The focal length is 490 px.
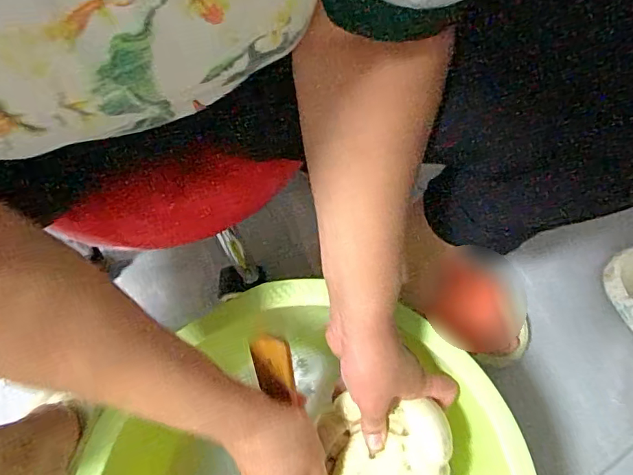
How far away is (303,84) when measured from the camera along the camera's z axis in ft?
1.037

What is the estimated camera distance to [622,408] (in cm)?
57.2

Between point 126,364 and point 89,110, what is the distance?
0.494 feet

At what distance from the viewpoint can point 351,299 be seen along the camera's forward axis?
13.92 inches

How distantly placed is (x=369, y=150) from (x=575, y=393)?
47.2cm

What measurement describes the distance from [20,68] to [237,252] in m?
0.356

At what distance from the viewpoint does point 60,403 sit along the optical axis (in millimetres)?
559

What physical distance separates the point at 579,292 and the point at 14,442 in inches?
26.65

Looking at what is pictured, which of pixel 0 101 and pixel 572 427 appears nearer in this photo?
pixel 0 101

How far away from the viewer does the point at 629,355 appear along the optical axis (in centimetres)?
58.8

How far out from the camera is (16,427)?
50.3 cm

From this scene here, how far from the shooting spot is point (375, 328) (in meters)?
0.357

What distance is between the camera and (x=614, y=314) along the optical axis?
23.81 inches

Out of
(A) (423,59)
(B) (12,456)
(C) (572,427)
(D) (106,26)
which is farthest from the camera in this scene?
(C) (572,427)

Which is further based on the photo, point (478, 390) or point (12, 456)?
point (12, 456)

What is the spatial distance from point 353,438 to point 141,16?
36.8cm

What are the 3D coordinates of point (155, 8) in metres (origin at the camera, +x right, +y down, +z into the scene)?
(-0.057, -0.082, 0.183)

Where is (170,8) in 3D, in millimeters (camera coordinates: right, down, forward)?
(-53, -83, 186)

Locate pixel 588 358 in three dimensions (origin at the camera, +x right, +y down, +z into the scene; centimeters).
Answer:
(34.5, 15.4, 59.5)

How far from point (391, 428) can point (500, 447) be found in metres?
0.095

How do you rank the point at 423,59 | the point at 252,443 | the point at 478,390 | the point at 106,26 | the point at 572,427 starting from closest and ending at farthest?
the point at 106,26
the point at 423,59
the point at 252,443
the point at 478,390
the point at 572,427

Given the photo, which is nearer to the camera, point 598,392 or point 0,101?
point 0,101

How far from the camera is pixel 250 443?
1.170 ft
